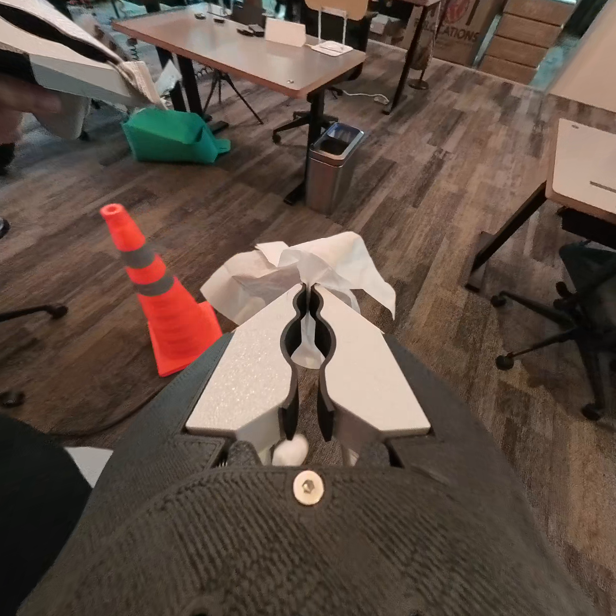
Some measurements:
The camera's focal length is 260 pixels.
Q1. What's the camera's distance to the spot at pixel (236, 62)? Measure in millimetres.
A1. ~1250 mm

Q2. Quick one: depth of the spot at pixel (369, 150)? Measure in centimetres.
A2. ~227.6 cm

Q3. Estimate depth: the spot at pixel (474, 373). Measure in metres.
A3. ~1.254 m

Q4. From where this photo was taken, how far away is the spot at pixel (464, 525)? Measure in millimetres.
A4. ~45 mm

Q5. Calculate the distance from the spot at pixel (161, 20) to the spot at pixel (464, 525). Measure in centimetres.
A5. ~235.5 cm

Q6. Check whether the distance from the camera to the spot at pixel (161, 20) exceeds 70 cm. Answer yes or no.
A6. Yes

